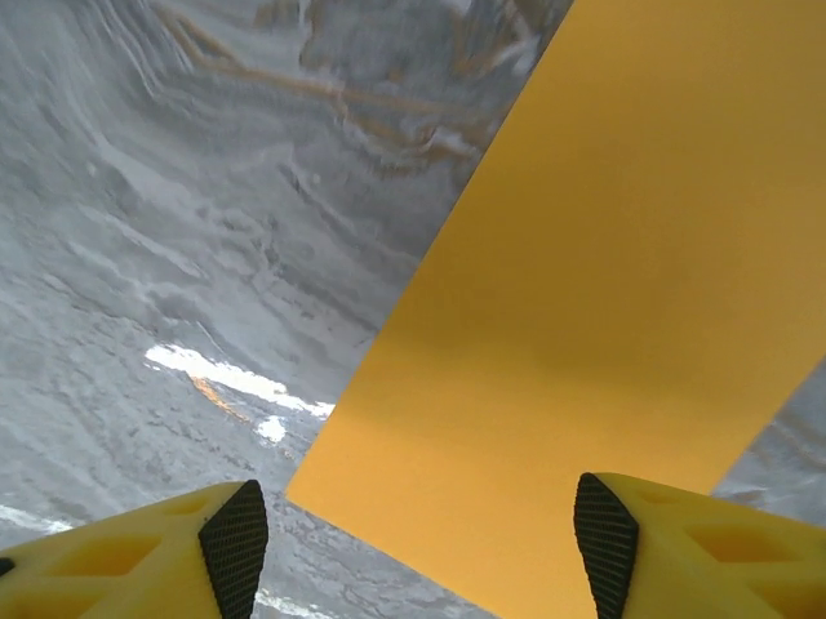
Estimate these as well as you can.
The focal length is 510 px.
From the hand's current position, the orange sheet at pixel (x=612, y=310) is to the right.
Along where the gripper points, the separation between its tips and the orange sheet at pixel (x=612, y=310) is 4.0 centimetres.
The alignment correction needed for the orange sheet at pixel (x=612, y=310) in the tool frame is 4.7 centimetres right and 2.0 centimetres up.
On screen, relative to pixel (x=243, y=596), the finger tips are higher.
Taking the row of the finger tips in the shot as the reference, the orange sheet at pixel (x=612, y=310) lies above it.
